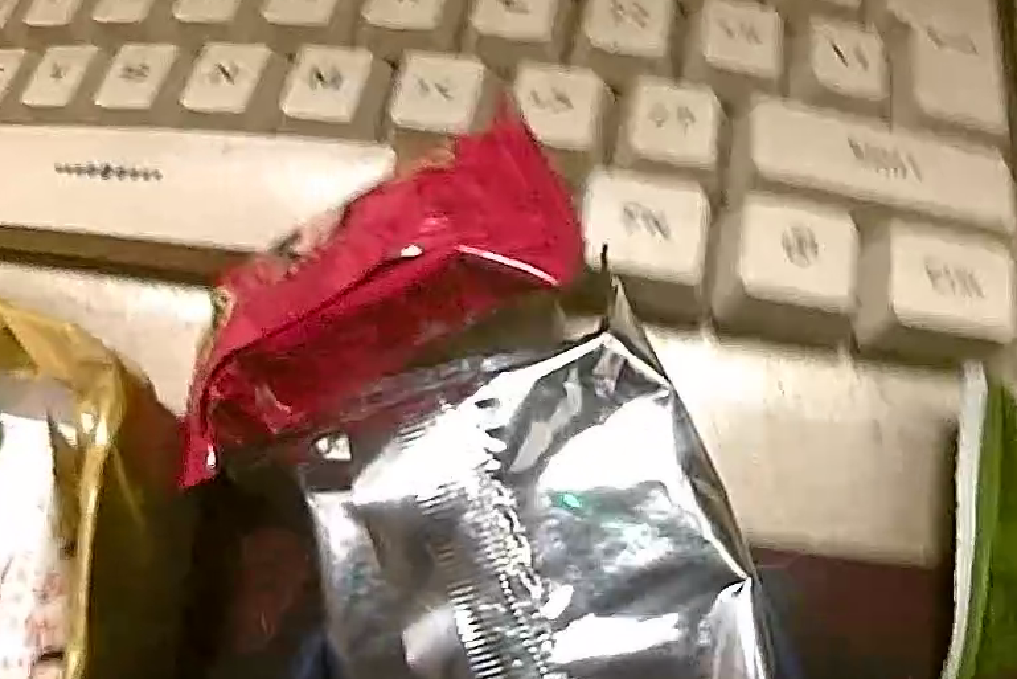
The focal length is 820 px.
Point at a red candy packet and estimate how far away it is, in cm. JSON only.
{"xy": [474, 225], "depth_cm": 9.0}
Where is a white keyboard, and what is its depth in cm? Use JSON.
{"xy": [195, 4], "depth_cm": 12.6}
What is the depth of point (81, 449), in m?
0.094
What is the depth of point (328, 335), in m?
0.093
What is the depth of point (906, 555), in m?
0.121
